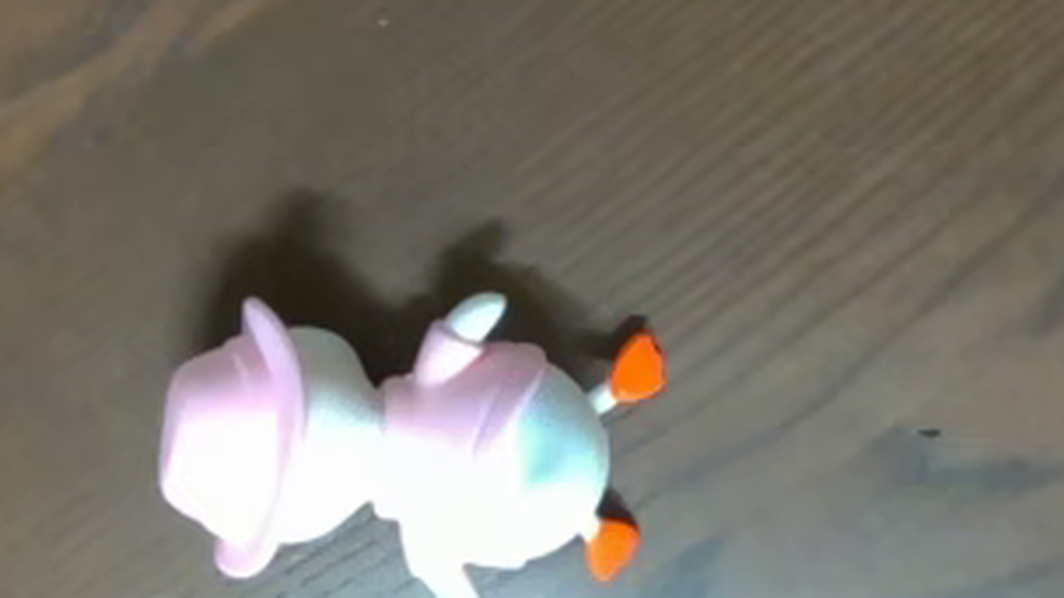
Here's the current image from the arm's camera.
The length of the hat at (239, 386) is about 5.4 cm.
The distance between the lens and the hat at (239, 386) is 25.5 cm.
